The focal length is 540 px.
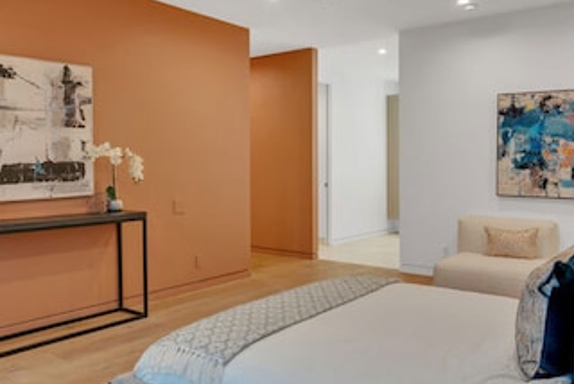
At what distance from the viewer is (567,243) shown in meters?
5.05

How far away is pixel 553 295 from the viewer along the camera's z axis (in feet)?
5.73

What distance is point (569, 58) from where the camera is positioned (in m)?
4.89

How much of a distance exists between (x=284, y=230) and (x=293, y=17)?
2.95 meters

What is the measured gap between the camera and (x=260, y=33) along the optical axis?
600cm

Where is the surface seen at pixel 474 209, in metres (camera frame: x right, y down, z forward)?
(1.92, 0.16, 5.51)

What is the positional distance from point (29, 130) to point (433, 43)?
4.05 meters

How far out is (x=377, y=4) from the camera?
192 inches

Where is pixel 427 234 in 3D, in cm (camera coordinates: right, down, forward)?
(152, 44, 582)

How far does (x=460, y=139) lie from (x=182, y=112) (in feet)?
9.39

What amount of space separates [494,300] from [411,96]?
3480 mm

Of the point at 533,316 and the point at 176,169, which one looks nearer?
the point at 533,316

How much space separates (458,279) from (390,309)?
209 centimetres

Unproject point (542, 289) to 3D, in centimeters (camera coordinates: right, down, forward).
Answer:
(83, 31, 177)

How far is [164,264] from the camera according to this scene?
199 inches

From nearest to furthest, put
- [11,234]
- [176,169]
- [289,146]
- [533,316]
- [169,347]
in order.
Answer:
1. [533,316]
2. [169,347]
3. [11,234]
4. [176,169]
5. [289,146]

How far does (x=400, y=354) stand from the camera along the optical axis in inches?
77.1

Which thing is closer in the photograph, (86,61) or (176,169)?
(86,61)

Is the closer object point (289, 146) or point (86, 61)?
point (86, 61)

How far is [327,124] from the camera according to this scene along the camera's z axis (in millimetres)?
8108

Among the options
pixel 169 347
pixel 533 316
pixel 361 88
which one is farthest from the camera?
pixel 361 88

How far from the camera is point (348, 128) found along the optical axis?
8554mm

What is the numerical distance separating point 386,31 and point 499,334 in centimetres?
444
